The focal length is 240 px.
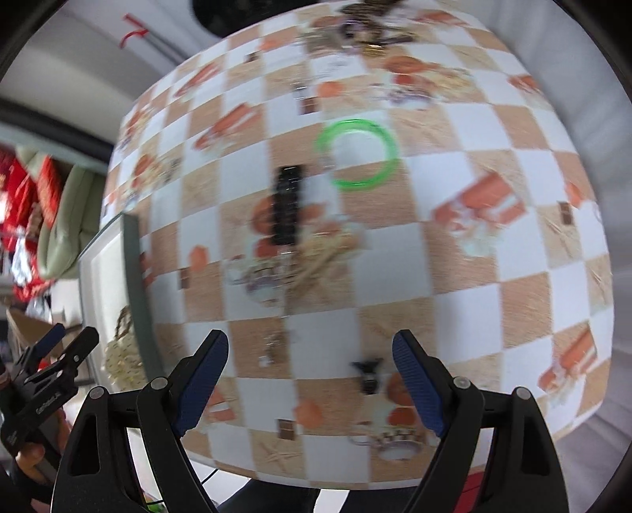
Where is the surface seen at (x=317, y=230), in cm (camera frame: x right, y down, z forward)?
(0.7, -3.5, 21.7)

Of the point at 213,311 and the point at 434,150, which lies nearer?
the point at 434,150

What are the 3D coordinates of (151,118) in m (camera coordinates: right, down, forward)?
(-0.302, -0.289, 0.325)

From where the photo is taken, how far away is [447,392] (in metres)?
0.065

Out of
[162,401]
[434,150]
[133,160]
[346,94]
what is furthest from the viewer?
[133,160]

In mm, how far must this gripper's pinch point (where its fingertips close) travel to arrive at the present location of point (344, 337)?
83

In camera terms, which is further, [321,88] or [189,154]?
[189,154]

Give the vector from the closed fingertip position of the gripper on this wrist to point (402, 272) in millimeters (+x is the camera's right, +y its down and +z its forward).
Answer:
(76, -34, 64)

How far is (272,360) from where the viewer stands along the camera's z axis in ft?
0.728

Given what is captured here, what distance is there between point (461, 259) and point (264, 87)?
0.307 m

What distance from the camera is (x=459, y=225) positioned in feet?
0.591

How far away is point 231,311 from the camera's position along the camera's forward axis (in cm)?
23.9

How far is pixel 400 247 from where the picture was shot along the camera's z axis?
7.69 inches

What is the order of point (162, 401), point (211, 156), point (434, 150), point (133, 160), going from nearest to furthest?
point (162, 401), point (434, 150), point (211, 156), point (133, 160)

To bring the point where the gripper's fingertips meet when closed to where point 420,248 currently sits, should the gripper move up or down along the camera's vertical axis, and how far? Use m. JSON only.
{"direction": "up", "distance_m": 0.055}

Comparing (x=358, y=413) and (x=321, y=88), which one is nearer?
(x=358, y=413)

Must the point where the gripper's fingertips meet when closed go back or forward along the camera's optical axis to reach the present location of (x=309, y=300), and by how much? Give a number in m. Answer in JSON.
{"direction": "forward", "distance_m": 0.086}

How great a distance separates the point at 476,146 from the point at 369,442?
0.305 meters

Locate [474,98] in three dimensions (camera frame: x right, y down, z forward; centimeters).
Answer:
(18.4, -19.2, 17.3)

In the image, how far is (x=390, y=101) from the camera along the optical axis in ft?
0.665

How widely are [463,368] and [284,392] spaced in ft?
0.553

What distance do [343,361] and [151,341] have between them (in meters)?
0.250

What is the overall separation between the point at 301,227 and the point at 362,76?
0.654ft

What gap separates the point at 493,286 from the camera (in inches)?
6.60

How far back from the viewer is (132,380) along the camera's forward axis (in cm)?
24.6

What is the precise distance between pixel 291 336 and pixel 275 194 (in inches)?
5.30

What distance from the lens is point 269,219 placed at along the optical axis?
232 millimetres
